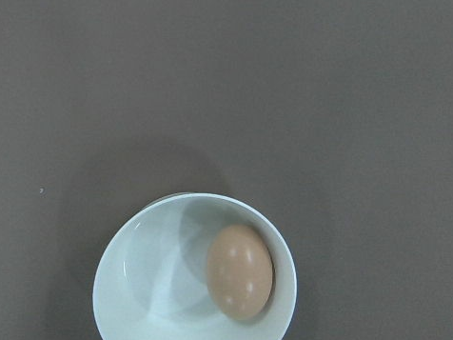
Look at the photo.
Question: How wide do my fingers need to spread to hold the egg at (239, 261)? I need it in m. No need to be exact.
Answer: 0.04

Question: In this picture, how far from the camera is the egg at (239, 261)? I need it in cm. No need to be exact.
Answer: 28

